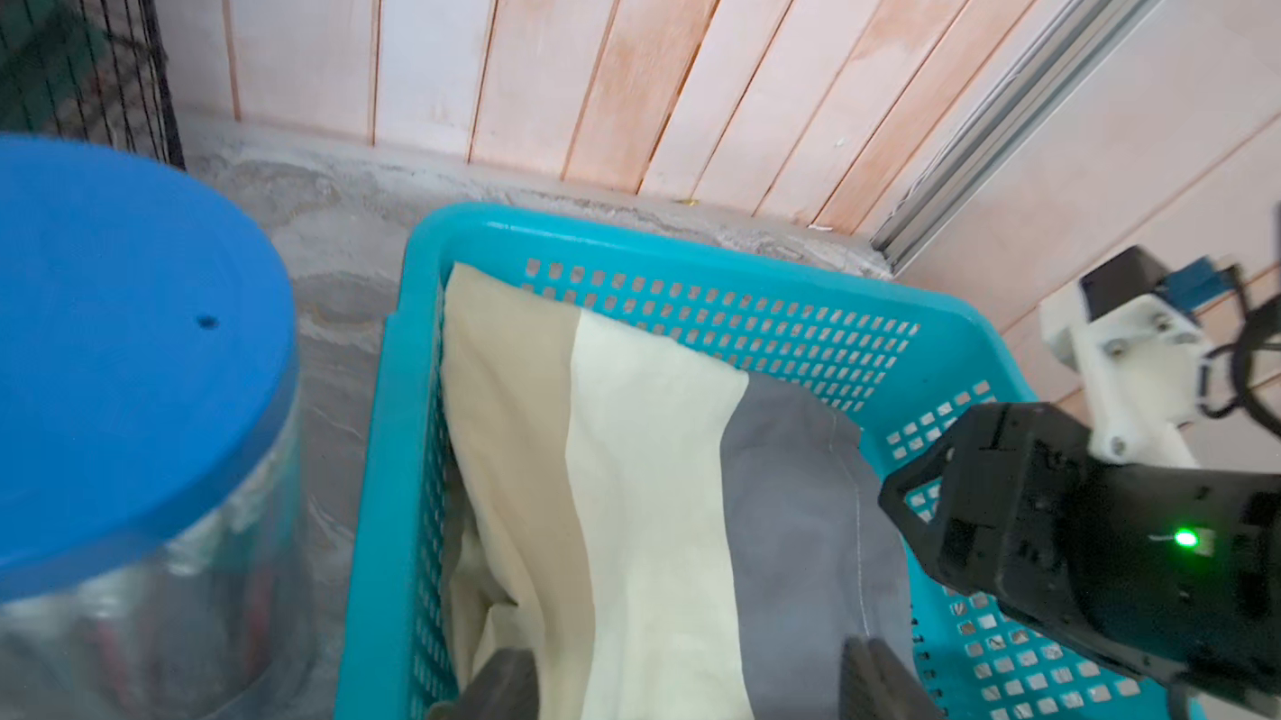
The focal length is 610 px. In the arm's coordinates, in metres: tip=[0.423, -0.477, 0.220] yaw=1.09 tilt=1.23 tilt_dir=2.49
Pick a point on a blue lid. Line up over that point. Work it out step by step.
Blue lid: at (46, 346)
Going straight down, the gripper lands at: (682, 664)
Offset right in the image ≈ -0.100 m
Offset up in the image ≈ 0.030 m
Image right, in the arm's axes = (cos(yaw), sin(yaw)) = (cos(1.09), sin(1.09)) = (0.462, 0.887)
Image up, in the arm's axes = (-sin(yaw), cos(yaw)) = (-0.887, 0.462)
Move = offset right × image right + offset up × image up = -0.100 × (0.462, 0.887) + 0.030 × (-0.887, 0.462) = (-0.073, -0.075) m
Goal = tip + move = (0.423, -0.477) + (-0.073, -0.075) = (0.350, -0.552) m
Length of the move = √((-0.073)² + (-0.075)²) = 0.105 m
Lined up already (within 0.02 m)? 0.105 ≥ 0.02, so no
